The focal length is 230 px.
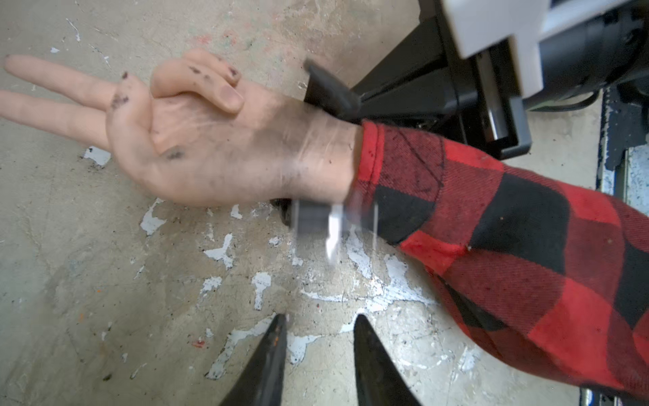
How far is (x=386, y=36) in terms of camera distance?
21.5 centimetres

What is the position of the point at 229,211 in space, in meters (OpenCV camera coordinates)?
(-0.070, 0.009, 0.172)

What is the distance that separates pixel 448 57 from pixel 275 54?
0.153 metres

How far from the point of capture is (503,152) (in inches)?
4.39

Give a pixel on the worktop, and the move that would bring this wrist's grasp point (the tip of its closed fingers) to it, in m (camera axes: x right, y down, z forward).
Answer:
[105,281], offset (-0.152, 0.003, 0.064)

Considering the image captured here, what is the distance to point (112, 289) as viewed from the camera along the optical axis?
0.158 metres

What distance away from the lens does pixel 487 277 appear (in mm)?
106

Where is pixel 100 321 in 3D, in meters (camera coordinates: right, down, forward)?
(-0.149, 0.077, 0.153)

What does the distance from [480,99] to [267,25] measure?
7.78 inches

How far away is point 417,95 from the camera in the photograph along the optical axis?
0.119 m

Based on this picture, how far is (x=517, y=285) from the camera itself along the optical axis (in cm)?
10.1

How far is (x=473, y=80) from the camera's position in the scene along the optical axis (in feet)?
0.361

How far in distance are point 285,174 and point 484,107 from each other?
10.4 centimetres

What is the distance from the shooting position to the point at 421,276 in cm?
16.4

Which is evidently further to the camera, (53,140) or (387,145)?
(53,140)

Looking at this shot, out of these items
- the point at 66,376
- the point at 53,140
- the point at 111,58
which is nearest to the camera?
the point at 66,376

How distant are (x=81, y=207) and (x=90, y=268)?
4.5 centimetres

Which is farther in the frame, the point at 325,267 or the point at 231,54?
the point at 231,54
